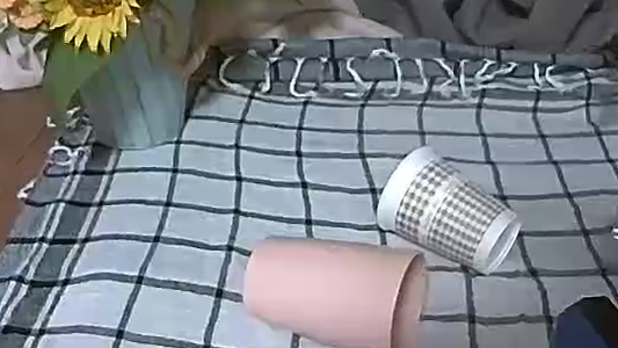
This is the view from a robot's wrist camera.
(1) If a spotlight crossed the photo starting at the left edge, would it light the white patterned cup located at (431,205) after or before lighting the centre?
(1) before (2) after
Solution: (2)
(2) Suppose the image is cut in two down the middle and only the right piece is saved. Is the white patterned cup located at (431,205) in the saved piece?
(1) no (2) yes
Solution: (2)
